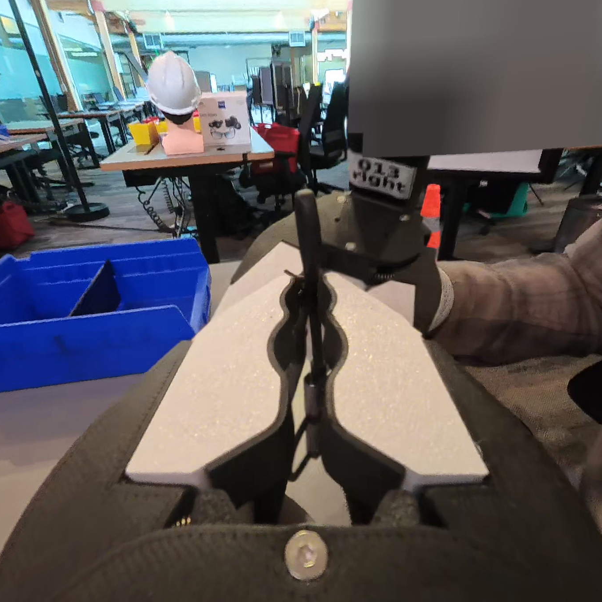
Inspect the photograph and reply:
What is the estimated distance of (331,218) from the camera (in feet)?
0.694

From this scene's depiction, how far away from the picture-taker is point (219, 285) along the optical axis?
0.654 metres

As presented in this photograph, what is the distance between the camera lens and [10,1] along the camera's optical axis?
2746 millimetres

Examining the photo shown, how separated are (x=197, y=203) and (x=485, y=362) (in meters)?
1.636

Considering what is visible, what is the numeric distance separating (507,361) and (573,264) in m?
0.118

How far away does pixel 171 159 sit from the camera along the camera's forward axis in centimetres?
159.5

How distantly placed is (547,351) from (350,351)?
0.361m

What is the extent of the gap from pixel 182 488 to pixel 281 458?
0.019 meters

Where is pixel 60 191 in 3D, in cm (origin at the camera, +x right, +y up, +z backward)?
(-273.1, 124.3, -416.6)

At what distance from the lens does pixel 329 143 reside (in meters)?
3.177

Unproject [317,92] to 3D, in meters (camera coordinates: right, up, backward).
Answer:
(0.112, 1.319, -2.285)

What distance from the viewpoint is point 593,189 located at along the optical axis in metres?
2.386

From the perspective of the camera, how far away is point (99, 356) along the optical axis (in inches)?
17.03

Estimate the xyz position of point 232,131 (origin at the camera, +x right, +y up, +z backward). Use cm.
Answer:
(-34.7, 86.9, -185.4)

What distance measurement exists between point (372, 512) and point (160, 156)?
172.9 cm

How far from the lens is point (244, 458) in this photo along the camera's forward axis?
6.5 cm

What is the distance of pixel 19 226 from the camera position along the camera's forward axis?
293.7 centimetres
